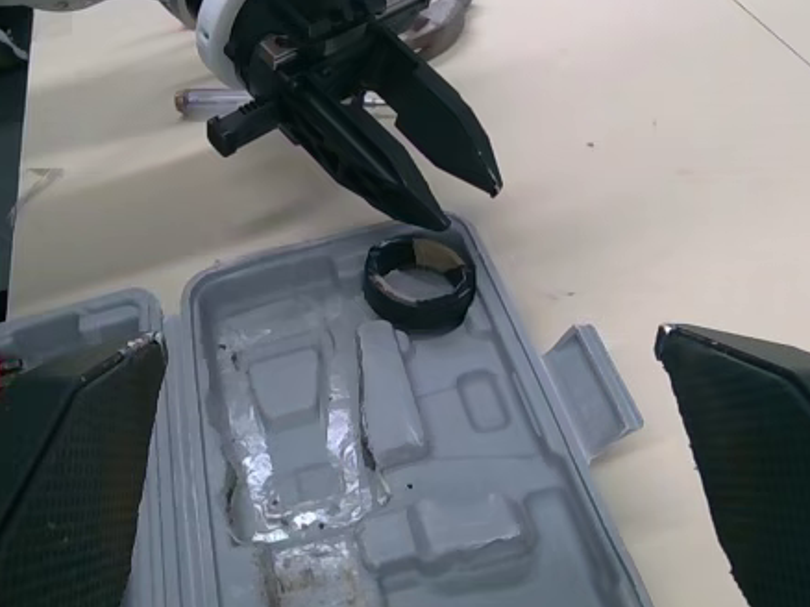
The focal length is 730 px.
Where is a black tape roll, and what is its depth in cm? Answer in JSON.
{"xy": [409, 252], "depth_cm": 29.1}
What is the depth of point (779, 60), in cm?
36.6
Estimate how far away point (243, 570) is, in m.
0.223
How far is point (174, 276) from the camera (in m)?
0.321
